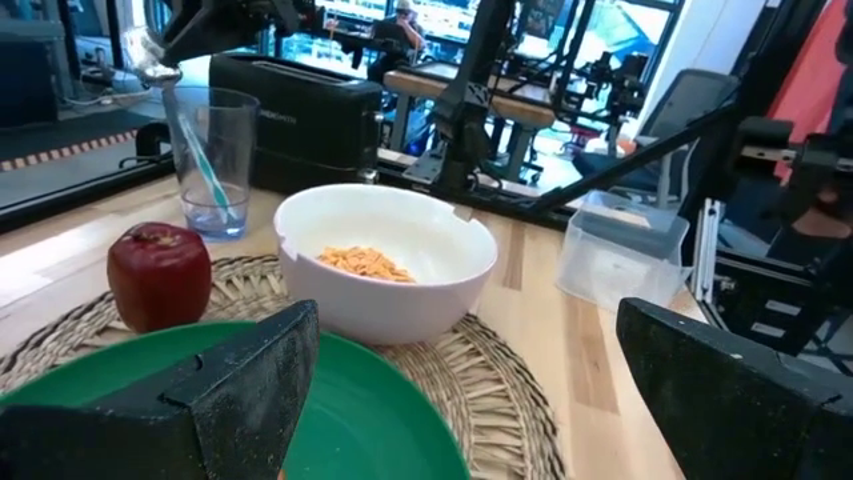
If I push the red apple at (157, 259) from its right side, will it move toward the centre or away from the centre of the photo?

Away from the centre

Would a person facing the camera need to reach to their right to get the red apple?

Yes

